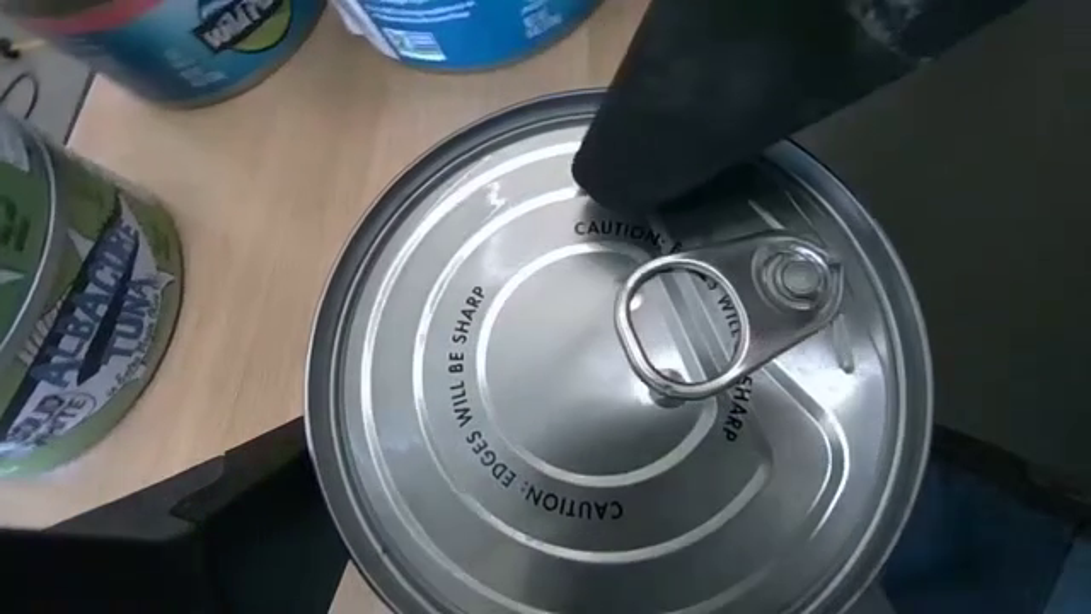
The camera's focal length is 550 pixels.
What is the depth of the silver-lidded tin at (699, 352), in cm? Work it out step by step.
Real size ≈ 8.6 cm
Opposite edges: (311, 352), (926, 352)
Size in pixels = 926 - 311 = 615 px
Distance from the camera = focal length · real size / size in pixels = 550 · 8.6 / 615 = 7.7 cm
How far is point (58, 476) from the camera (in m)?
0.138
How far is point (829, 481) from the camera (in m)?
0.070
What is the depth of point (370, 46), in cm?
15.5
